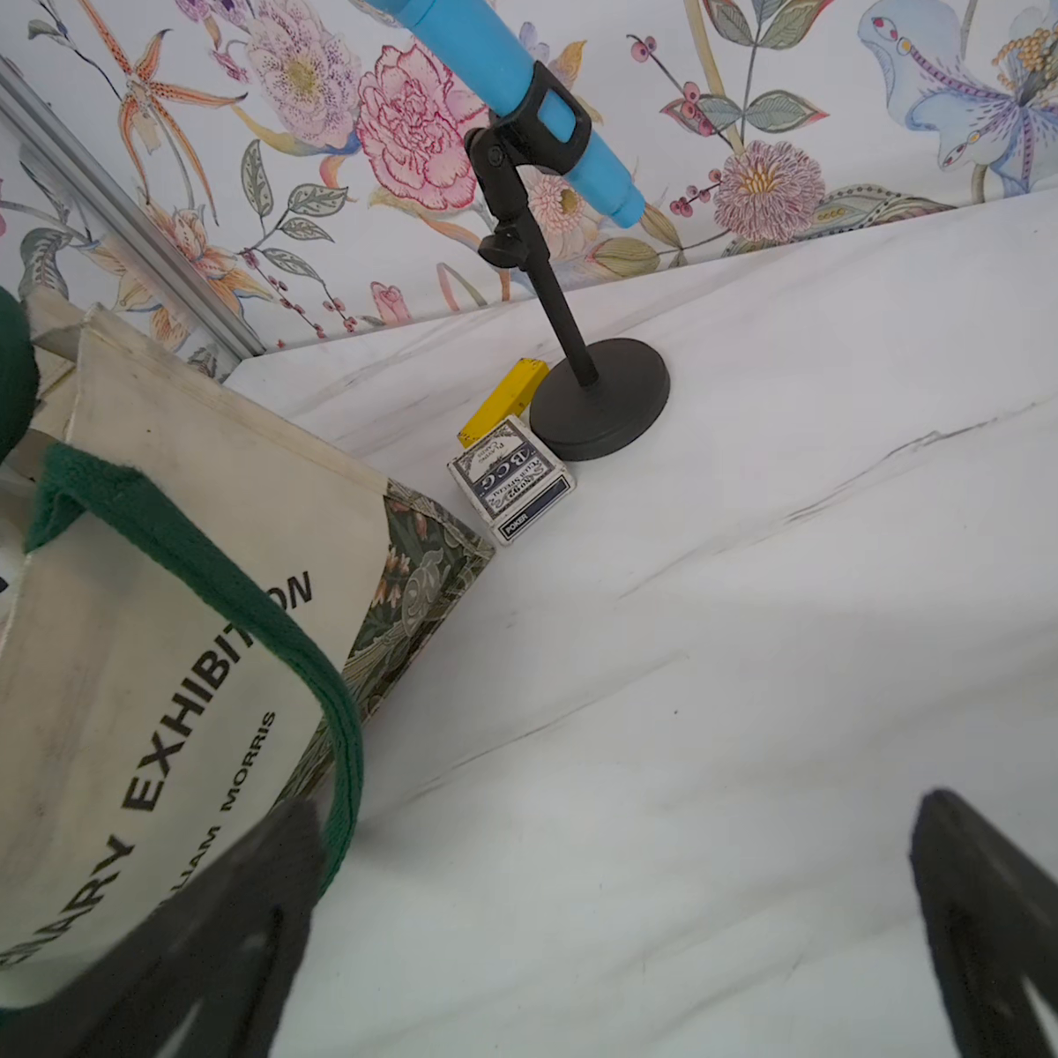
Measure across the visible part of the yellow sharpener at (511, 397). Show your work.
Real span ≈ 9.2 cm
Opposite edges: (470, 447), (541, 361)
Span in the image = √((541 - 470)² + (447 - 361)²) = 112 px
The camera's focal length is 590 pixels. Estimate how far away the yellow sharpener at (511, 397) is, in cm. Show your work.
Depth = focal length × real span / span in the image = 590 × 9.2 / 112 = 48.5 cm
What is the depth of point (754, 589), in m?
0.315
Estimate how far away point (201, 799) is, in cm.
21.4
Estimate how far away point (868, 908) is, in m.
0.220
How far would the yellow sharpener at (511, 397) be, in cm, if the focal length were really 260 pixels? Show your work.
Depth = focal length × real span / span in the image = 260 × 9.2 / 112 = 21.4 cm
